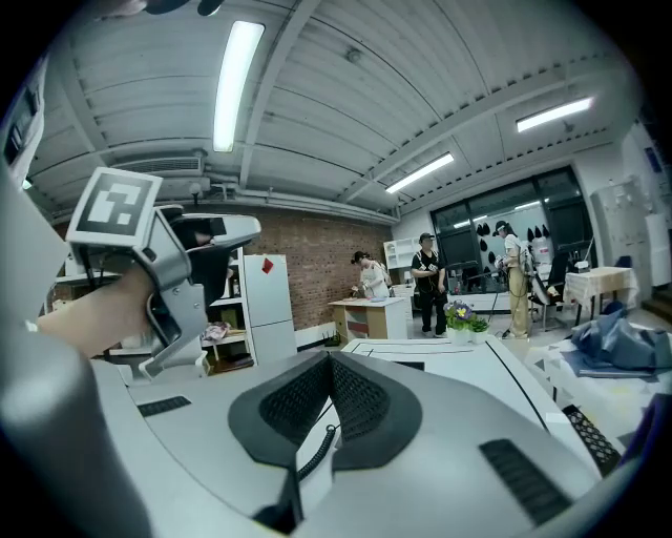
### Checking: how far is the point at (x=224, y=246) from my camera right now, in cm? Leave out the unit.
15.1

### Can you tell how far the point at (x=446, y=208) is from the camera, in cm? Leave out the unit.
327.6

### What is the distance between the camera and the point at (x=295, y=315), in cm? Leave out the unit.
258.7

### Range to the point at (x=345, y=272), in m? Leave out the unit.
3.266

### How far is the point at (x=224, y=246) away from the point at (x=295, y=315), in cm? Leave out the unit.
258.9

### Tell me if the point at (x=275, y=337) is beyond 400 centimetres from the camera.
no

